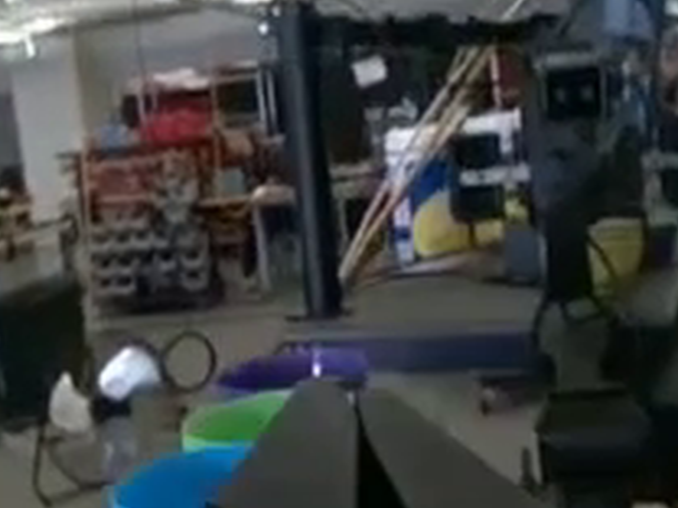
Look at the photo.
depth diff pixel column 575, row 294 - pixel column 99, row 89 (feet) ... -14
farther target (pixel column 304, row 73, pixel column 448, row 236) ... pixel column 448, row 236
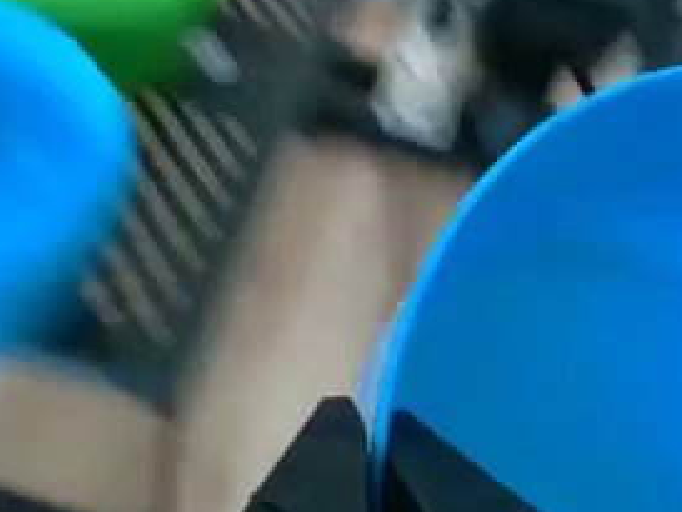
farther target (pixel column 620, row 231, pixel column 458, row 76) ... pixel column 458, row 76
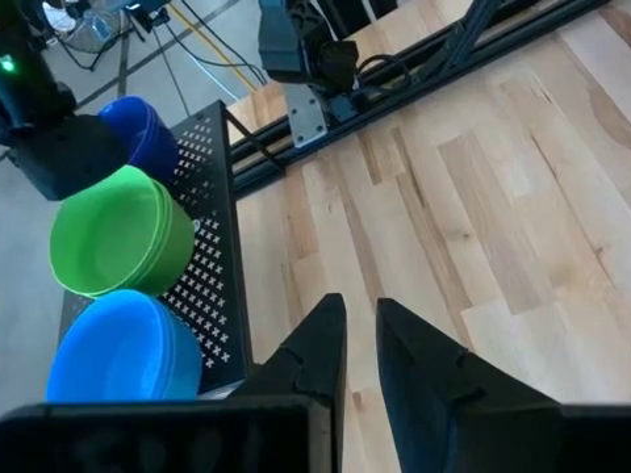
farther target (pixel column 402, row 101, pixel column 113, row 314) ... pixel column 402, row 101
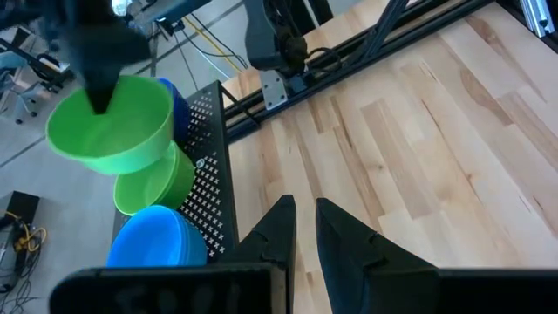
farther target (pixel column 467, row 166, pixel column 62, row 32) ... pixel column 467, row 166
